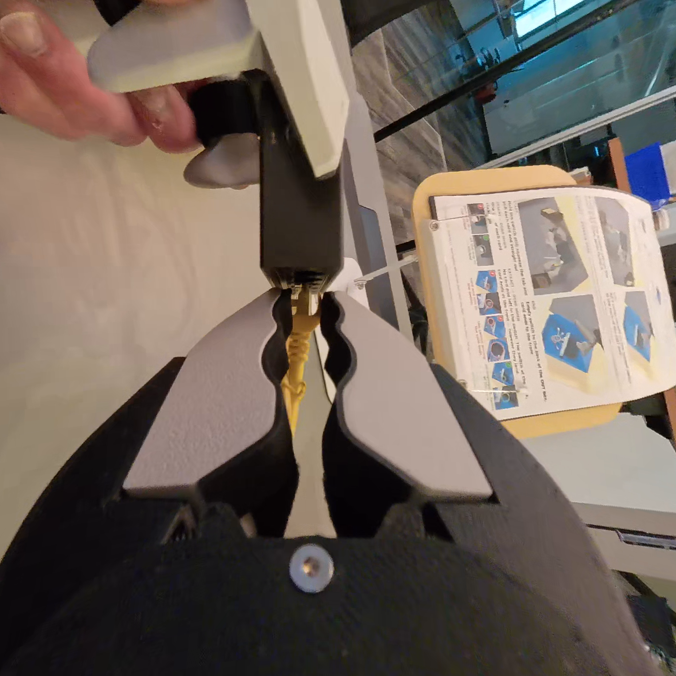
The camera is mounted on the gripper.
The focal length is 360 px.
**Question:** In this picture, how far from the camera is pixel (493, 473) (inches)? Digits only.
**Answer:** 2.8

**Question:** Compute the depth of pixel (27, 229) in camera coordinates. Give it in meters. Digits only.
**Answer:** 0.235

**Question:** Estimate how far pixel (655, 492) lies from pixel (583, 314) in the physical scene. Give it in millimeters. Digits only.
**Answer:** 4770

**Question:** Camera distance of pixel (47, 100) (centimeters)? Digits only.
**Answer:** 12.0

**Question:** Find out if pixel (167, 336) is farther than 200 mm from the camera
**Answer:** yes

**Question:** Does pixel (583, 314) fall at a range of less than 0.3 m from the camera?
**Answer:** no

